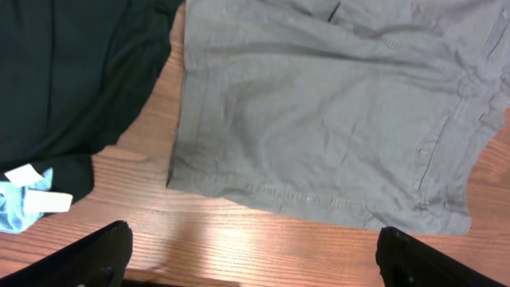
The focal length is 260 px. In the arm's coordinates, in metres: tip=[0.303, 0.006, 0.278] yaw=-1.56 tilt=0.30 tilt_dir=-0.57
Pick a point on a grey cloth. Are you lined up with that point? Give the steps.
Grey cloth: at (346, 94)
Going straight down, the gripper lands at: (221, 127)
Offset right in the image ≈ 0.188 m
Offset up in the image ≈ 0.049 m
Image right, in the arm's axes = (cos(yaw), sin(yaw)) = (cos(-1.56), sin(-1.56)) = (0.011, -1.000)
Image up, in the arm's axes = (-sin(yaw), cos(yaw)) = (1.000, 0.011)
Move = offset right × image right + offset up × image up = 0.188 × (0.011, -1.000) + 0.049 × (1.000, 0.011) = (0.051, -0.187) m
New position = tip + move = (0.303, 0.006) + (0.051, -0.187) = (0.354, -0.181) m
Length of the move = √(0.051² + (-0.187)²) = 0.194 m
Lined up (within 0.02 m)? 0.194 ≥ 0.02, so no
